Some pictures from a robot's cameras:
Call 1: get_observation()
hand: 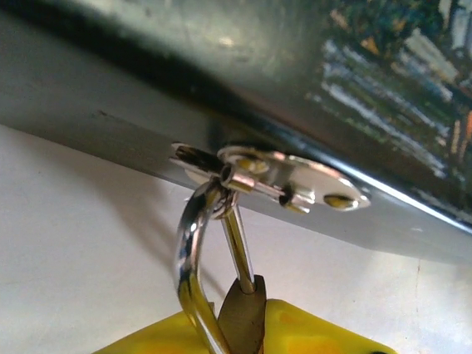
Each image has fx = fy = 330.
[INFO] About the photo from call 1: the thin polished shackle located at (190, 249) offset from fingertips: left by 0.009 meters / up by 0.038 meters / back by 0.020 meters
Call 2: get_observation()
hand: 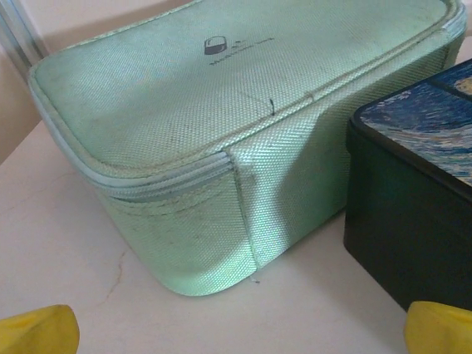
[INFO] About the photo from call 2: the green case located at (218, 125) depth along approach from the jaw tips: 0.076 meters
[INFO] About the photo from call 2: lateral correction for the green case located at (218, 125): left by 0.009 meters
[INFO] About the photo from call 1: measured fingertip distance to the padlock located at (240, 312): 0.006 meters
